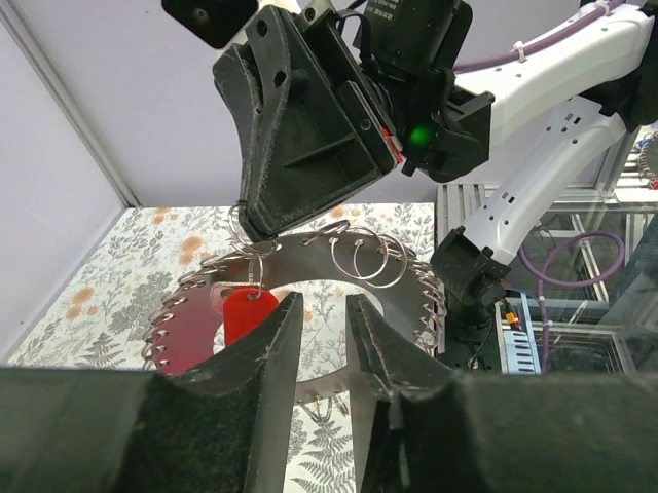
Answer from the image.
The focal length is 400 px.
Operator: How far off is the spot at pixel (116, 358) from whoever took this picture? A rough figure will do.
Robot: I'd say 640 millimeters.
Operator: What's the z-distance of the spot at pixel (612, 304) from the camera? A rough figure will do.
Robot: 1063 millimeters.
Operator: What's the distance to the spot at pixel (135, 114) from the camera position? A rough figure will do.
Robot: It's about 813 millimeters away.
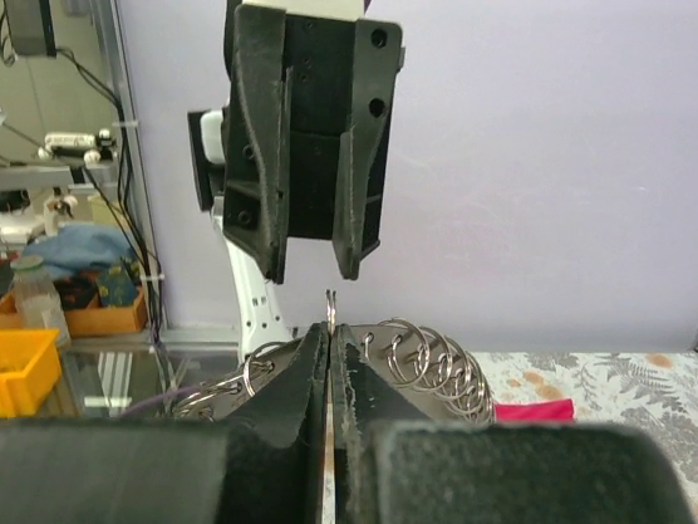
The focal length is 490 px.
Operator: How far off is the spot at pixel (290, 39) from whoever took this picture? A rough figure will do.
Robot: I'd say 217 millimeters.
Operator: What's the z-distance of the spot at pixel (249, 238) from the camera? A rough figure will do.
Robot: 217 millimeters.
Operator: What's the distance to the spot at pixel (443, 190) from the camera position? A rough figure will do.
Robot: It's about 818 millimeters away.
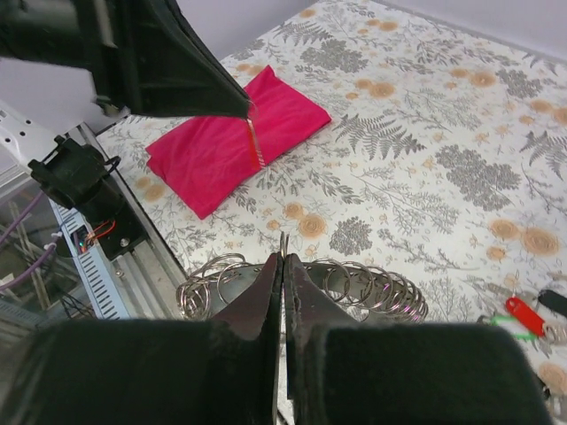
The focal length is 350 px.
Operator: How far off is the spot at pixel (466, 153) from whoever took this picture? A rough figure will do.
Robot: I'd say 523 millimeters.
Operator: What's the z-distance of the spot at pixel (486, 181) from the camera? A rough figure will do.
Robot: 488 millimeters.
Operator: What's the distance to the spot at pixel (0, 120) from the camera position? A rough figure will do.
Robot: It's about 430 millimeters away.
